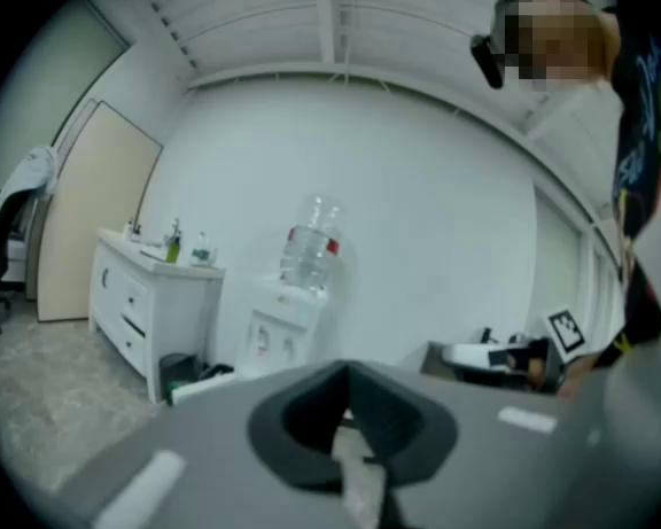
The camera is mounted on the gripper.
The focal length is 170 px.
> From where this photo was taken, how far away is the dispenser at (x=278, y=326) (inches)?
26.9 inches.
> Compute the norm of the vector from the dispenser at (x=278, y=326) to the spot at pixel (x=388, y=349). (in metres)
0.665 metres.
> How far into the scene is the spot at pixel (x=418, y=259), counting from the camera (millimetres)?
980 millimetres.
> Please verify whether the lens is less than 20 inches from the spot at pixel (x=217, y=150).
No.
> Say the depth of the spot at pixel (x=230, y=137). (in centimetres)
120.3 centimetres.
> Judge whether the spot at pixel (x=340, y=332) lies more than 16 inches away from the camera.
Yes.
